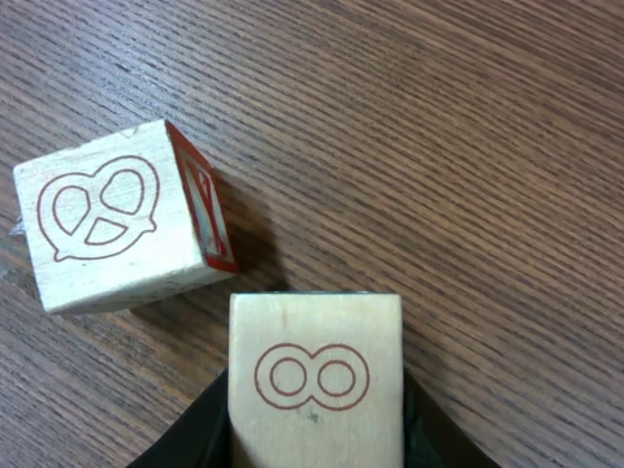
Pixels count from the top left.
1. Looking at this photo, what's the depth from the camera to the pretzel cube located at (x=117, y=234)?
7.6 cm
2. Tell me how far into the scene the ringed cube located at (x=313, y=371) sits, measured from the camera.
7.1 cm
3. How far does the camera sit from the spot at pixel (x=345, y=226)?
10.5 cm
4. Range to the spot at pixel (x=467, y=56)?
10.9 cm
